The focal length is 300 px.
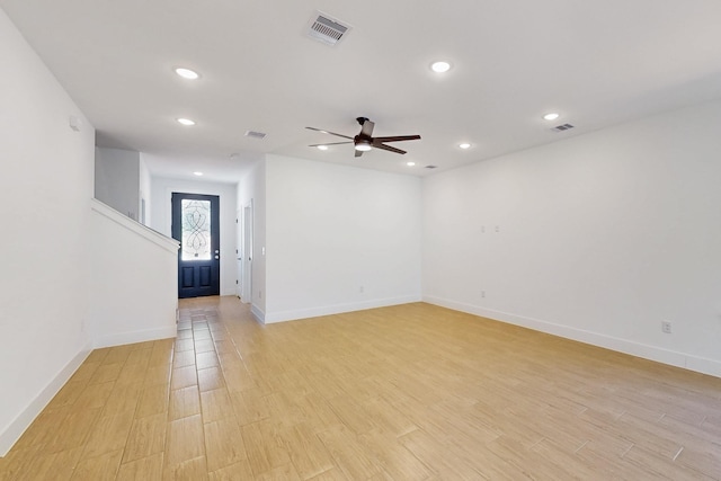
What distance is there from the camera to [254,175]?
5.89m

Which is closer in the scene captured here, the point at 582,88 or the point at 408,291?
the point at 582,88

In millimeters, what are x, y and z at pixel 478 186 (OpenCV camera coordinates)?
(2214, -1017, 5676)

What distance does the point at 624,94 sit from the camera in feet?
9.90

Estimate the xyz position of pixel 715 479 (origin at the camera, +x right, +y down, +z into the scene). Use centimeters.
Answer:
(208, 140, 177)

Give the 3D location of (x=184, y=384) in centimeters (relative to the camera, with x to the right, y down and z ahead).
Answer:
(-170, 139, 291)

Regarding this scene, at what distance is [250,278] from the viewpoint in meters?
6.27

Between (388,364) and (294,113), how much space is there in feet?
10.0

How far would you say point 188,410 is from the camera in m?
2.46

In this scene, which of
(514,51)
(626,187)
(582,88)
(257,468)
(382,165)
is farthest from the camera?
(382,165)

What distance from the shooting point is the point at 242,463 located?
1.86 meters

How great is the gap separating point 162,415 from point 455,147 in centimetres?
482

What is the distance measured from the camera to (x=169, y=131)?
4047 mm

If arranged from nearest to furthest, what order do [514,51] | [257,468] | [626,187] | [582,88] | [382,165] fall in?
[257,468], [514,51], [582,88], [626,187], [382,165]

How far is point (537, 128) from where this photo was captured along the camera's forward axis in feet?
13.1

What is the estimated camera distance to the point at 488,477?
5.81ft

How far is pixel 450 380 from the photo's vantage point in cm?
301

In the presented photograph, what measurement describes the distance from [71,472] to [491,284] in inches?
214

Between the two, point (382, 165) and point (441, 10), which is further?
point (382, 165)

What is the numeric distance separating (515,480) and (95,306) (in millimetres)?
4761

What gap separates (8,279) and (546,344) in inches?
213

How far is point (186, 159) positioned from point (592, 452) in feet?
21.2
